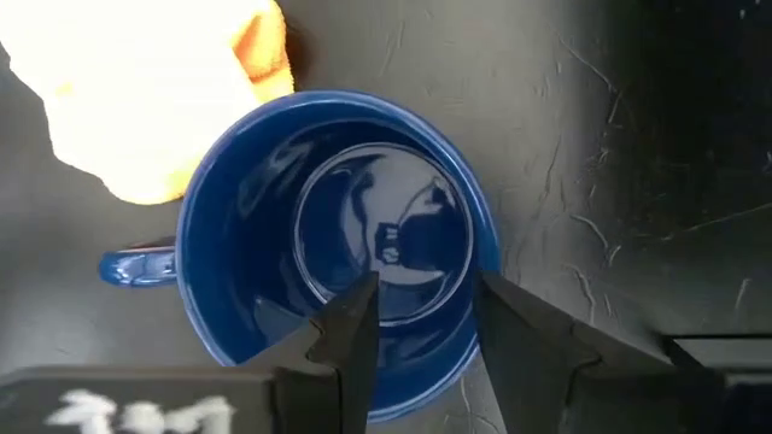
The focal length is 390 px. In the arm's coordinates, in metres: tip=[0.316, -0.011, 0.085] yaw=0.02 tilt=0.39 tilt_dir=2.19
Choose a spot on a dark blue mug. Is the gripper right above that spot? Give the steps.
Dark blue mug: at (333, 194)
Spot straight below the gripper: (448, 252)
Gap right in the picture ≈ -0.053 m
Gap up in the picture ≈ 0.026 m
Picture right, in the arm's axes = (cos(yaw), sin(yaw)) = (cos(0.02), sin(0.02)) = (1.000, 0.020)
Picture up, in the arm's axes = (-sin(yaw), cos(yaw)) = (-0.020, 1.000)
Move = gap right * picture right + gap up * picture up = -0.053 * (1.000, 0.020) + 0.026 * (-0.020, 1.000) = (-0.054, 0.025) m
Goal = tip + move = (0.316, -0.011) + (-0.054, 0.025) = (0.262, 0.014) m
Length of the move = sqrt((-0.054)^2 + 0.025^2) = 0.060 m
Lined up (within 0.02 m)? 0.060 >= 0.02, so no
